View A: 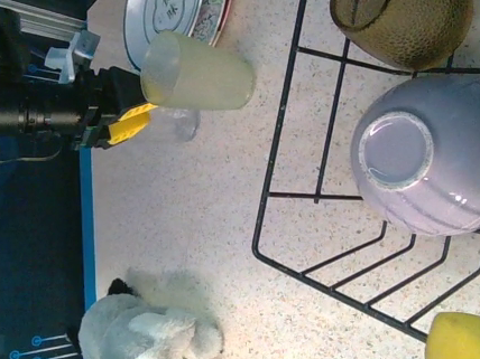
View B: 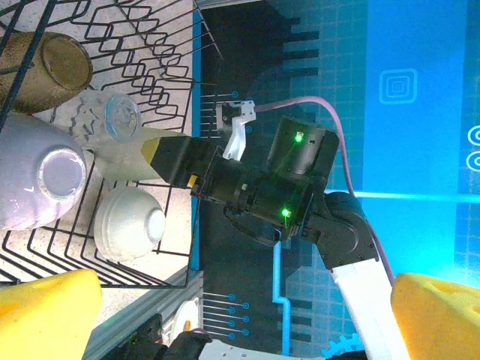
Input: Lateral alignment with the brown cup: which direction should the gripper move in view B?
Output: left
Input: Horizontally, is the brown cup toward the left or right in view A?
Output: right
